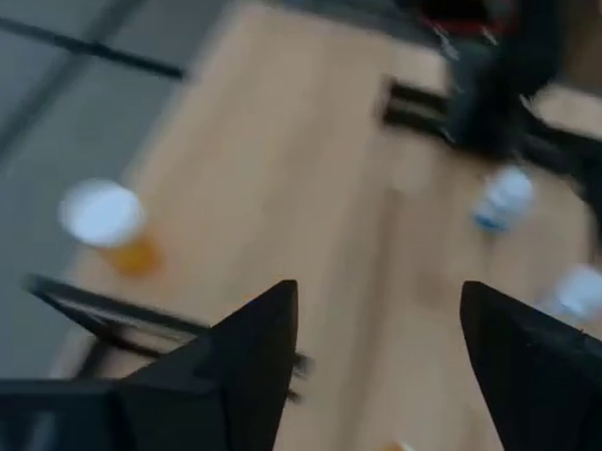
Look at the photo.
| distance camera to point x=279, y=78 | 451 mm |
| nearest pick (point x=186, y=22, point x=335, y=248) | point x=335, y=248 |
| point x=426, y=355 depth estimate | 464 mm |
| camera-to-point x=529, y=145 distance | 592 mm |
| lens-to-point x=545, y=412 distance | 67 mm |
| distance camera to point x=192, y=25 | 1991 mm |
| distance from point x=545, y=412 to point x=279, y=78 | 432 mm |
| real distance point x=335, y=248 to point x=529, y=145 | 412 mm |
